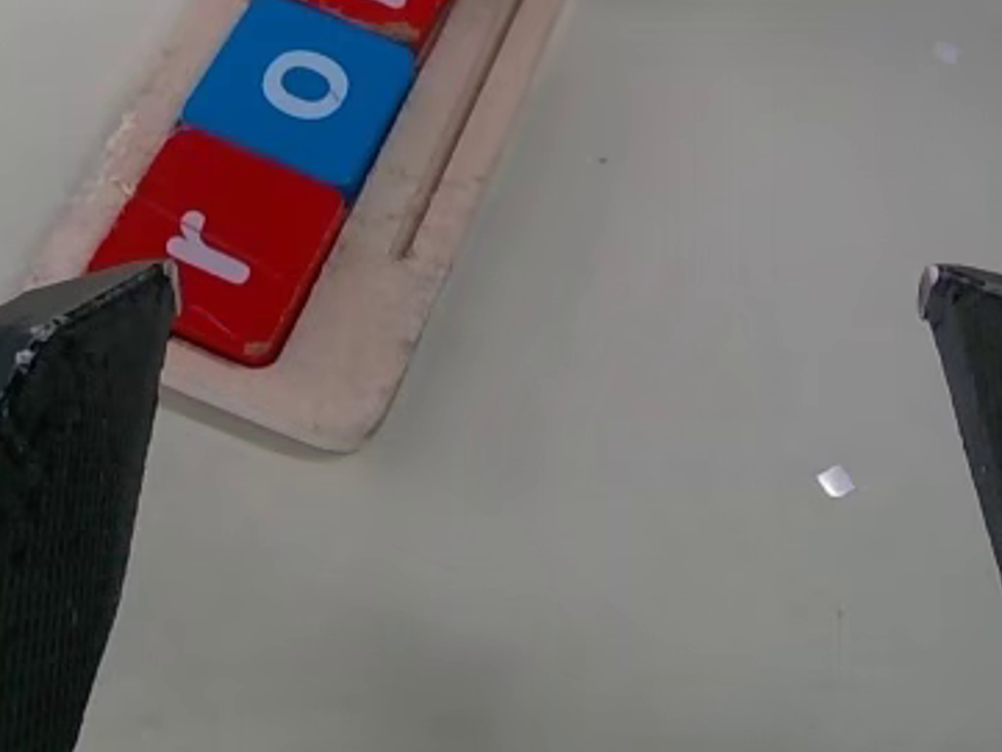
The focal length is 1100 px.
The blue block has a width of 1.2 inches.
